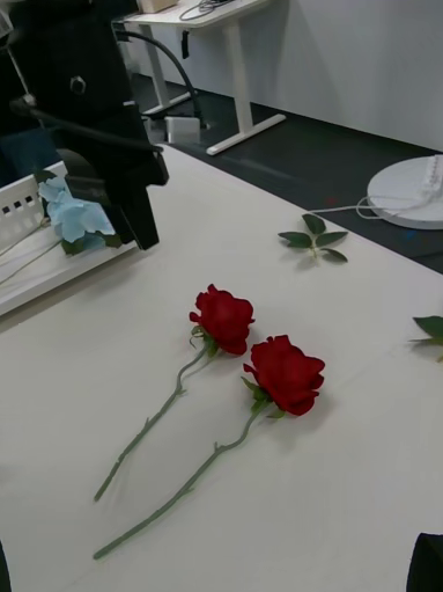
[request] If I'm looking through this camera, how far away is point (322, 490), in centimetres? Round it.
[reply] Around 44 cm
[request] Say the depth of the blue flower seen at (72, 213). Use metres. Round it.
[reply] Around 0.72 m
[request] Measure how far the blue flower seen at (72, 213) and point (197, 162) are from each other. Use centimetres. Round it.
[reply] Around 42 cm
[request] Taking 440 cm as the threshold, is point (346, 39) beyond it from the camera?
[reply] No
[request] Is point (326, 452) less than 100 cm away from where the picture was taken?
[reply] Yes
